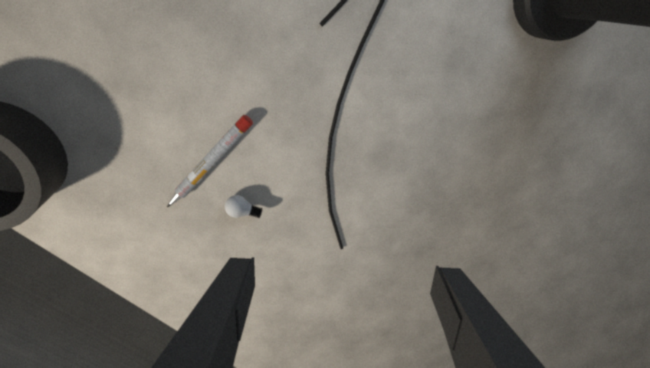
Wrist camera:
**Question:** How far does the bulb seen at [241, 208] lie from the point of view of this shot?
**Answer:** Approx. 36.5 cm.

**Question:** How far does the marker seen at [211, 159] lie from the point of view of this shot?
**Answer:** Approx. 34.5 cm.

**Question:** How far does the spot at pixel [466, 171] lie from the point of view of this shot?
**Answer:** Approx. 41.1 cm.

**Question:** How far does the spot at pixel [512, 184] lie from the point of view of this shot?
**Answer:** Approx. 42.9 cm.

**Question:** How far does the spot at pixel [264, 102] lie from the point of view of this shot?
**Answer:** Approx. 34.1 cm.

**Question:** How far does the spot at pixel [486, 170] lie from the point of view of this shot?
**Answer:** Approx. 41.5 cm.

